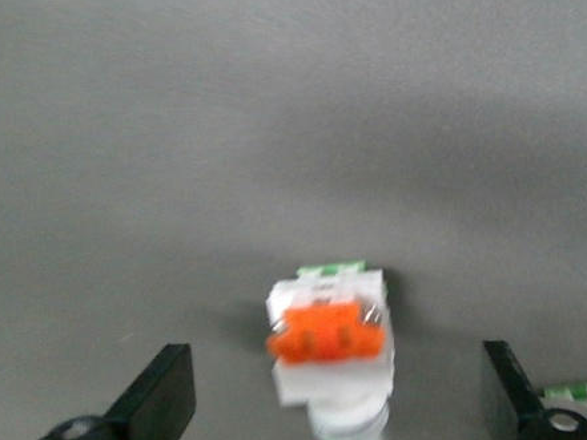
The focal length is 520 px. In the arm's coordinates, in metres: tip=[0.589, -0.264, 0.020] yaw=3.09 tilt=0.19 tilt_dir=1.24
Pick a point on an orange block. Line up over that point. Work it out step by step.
Orange block: pixel (329, 348)
Where the gripper would land: (339, 378)
Error right in the image ≈ -0.002 m
Error up in the image ≈ 0.014 m
Image right, in the arm's axes = (cos(yaw), sin(yaw)) = (cos(3.09), sin(3.09)) = (-0.999, 0.052)
Image up, in the arm's axes = (-sin(yaw), cos(yaw)) = (-0.052, -0.999)
Move = error right × image right + error up × image up = -0.002 × (-0.999, 0.052) + 0.014 × (-0.052, -0.999) = (0.001, -0.014) m
Target = tip + move = (0.589, -0.264) + (0.001, -0.014) = (0.590, -0.278) m
Distance to move = √(0.001² + (-0.014)²) = 0.014 m
Lined up already (within 0.02 m)? 0.014 < 0.02, so yes
